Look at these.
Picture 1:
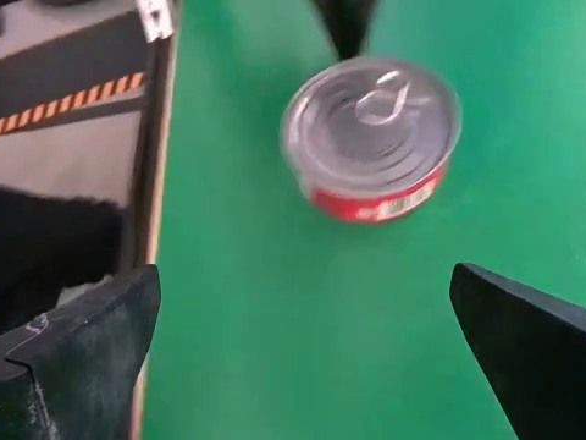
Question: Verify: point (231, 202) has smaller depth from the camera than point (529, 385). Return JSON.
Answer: {"answer": false}

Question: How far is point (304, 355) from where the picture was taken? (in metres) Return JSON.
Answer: {"answer_m": 0.194}

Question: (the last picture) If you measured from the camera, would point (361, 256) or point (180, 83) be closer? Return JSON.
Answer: {"answer": "point (361, 256)"}

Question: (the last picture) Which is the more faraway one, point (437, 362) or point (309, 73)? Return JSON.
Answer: {"answer": "point (309, 73)"}

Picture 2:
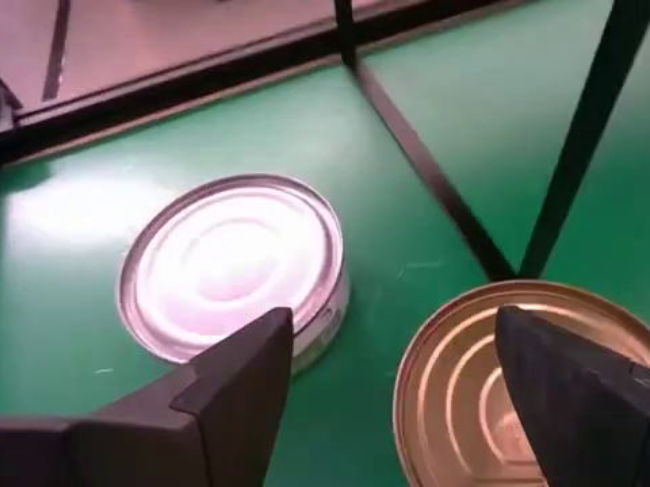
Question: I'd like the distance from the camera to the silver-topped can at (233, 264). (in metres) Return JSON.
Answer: {"answer_m": 0.161}

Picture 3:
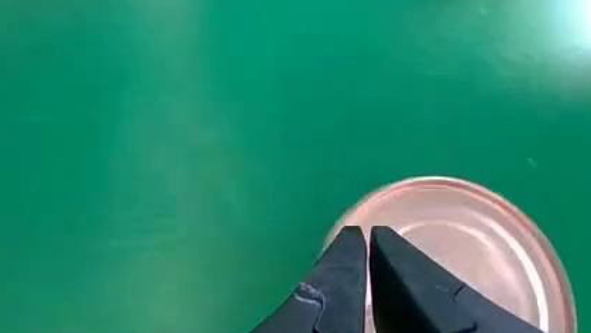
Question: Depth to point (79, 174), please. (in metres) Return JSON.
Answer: {"answer_m": 0.193}

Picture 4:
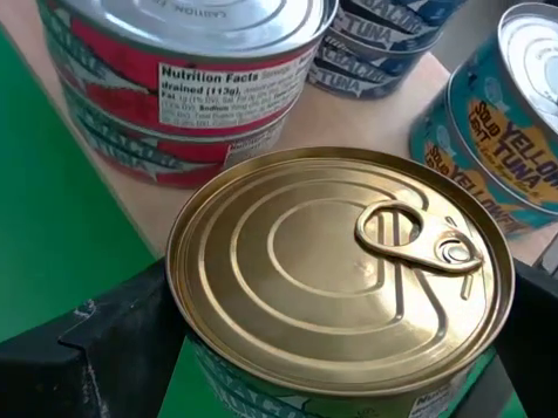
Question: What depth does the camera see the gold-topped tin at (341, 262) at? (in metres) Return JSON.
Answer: {"answer_m": 0.089}

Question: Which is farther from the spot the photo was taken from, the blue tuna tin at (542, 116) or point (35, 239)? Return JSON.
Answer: {"answer": "point (35, 239)"}

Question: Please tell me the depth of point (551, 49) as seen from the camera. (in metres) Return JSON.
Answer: {"answer_m": 0.144}

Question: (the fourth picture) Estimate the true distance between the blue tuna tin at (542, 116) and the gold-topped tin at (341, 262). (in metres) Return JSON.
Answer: {"answer_m": 0.090}

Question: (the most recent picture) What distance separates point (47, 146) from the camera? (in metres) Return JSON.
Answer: {"answer_m": 0.296}

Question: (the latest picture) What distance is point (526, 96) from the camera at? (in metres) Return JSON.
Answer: {"answer_m": 0.122}

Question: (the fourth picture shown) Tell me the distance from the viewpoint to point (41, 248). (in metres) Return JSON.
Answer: {"answer_m": 0.264}

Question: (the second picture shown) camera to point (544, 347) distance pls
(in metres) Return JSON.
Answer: {"answer_m": 0.079}

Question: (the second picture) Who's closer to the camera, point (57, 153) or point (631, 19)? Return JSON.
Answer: {"answer": "point (631, 19)"}

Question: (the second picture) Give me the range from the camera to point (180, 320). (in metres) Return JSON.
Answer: {"answer_m": 0.152}

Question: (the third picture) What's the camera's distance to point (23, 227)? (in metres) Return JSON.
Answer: {"answer_m": 0.182}

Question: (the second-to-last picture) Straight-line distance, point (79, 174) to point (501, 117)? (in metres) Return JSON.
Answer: {"answer_m": 0.195}

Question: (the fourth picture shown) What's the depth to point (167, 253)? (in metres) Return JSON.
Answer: {"answer_m": 0.090}

